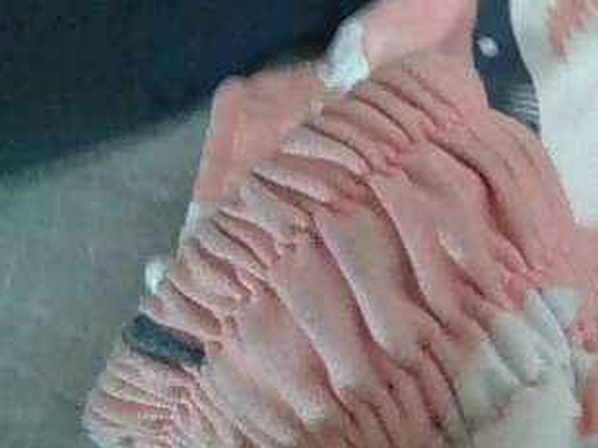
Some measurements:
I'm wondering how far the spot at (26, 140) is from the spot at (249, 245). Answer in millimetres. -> 155 mm.
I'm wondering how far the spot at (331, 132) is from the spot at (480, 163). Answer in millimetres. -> 14 mm.
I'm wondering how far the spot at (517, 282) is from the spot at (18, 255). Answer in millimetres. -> 198 mm.
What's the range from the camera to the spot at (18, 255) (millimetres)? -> 236 mm.
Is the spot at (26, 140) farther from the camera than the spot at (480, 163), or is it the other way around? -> The spot at (26, 140).
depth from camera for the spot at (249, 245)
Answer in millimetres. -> 73 mm.
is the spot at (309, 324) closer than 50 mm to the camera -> Nope.
